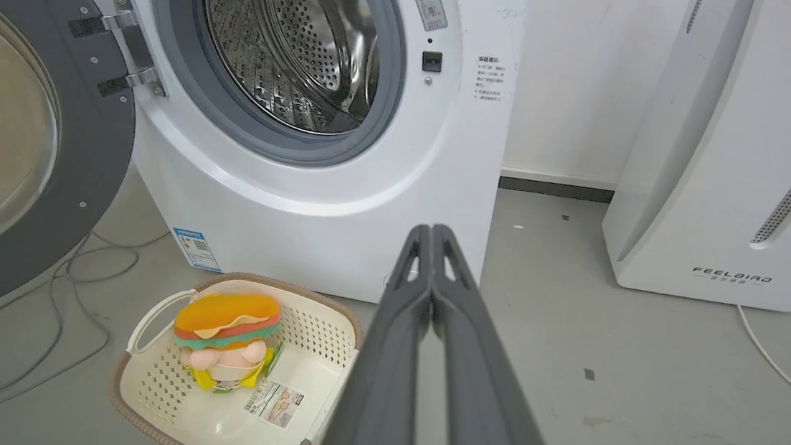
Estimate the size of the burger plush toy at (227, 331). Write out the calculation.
Actual span ≈ 15.0 cm
Opposite edges: (227, 295), (227, 390)
Span in the image = 390 − 295 = 95 px
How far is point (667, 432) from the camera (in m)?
0.53
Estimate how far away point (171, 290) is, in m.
0.74
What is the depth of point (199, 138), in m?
0.55
